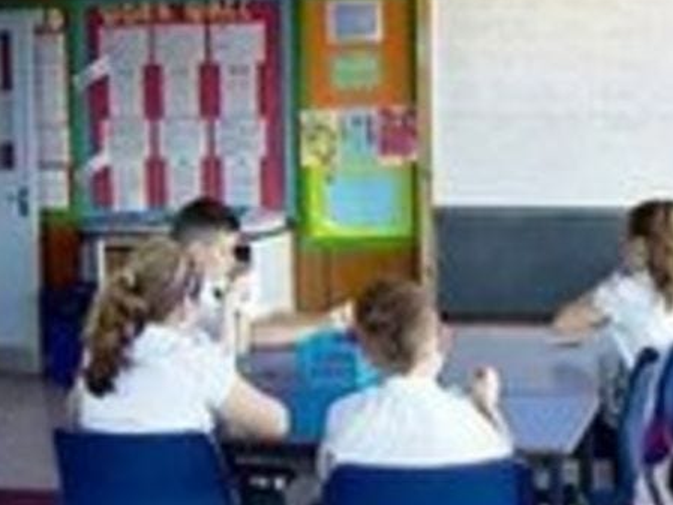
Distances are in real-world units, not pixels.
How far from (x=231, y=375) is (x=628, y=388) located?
1010mm

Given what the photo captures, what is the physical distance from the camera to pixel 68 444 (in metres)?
3.29

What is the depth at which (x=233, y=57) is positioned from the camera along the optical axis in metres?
8.46

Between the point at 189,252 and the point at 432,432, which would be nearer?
the point at 432,432

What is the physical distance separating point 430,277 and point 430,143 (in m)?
0.66

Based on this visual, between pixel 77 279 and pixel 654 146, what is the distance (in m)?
3.19

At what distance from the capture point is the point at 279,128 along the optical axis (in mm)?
8388

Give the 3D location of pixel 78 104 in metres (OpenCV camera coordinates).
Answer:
(-1.35, -0.78, 8.79)

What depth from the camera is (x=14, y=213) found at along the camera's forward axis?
29.5 ft

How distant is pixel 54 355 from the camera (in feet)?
28.5

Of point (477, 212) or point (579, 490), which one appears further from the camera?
point (477, 212)

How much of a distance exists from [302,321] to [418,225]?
343 cm

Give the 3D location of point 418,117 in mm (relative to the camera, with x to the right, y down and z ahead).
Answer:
(405, -662, 8030)

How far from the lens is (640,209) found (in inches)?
181

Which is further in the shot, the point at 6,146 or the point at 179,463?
the point at 6,146

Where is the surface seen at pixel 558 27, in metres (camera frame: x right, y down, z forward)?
(1.06, -1.08, 7.78)

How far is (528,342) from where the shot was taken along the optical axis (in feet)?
15.0

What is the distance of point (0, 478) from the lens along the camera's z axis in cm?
627

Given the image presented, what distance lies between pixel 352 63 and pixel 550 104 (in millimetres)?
1057

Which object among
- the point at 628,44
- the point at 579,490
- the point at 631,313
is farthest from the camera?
the point at 628,44

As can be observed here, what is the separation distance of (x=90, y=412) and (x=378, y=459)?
28.3 inches

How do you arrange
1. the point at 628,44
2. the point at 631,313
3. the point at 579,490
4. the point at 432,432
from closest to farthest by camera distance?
the point at 432,432 < the point at 579,490 < the point at 631,313 < the point at 628,44

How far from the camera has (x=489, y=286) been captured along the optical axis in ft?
26.1
